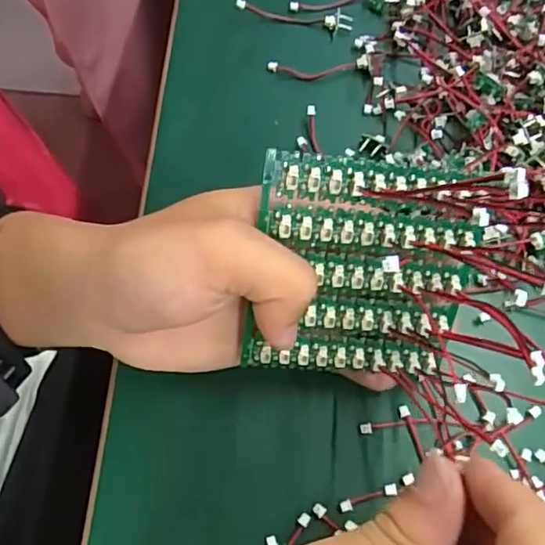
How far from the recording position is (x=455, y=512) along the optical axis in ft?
0.491

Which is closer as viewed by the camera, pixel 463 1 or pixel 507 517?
pixel 507 517

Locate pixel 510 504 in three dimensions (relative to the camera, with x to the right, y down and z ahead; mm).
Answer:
(57, 56, 137)

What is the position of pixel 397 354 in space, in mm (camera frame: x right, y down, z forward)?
(50, 33, 231)

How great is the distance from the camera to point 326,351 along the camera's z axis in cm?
22.8

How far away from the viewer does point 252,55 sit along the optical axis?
0.335m

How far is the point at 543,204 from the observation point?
274 millimetres

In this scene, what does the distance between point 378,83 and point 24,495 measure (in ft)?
1.096

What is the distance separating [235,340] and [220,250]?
2.37 inches

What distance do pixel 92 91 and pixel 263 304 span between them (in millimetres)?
710

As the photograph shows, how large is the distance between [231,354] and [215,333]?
14mm

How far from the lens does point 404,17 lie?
33.2 cm

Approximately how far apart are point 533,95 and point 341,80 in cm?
10.0

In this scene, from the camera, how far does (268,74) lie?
0.332 meters

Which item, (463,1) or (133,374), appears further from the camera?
(463,1)

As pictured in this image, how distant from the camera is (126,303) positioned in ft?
0.653

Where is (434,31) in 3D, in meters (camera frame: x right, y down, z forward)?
(0.092, -0.138, 0.327)

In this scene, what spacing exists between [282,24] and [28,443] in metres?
0.311

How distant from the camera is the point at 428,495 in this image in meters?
0.154

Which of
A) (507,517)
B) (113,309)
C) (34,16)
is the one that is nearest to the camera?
(507,517)

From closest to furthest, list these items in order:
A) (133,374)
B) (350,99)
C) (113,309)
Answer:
(113,309) < (133,374) < (350,99)

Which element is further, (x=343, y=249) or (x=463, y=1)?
(x=463, y=1)

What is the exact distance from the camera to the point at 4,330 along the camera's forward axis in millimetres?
252
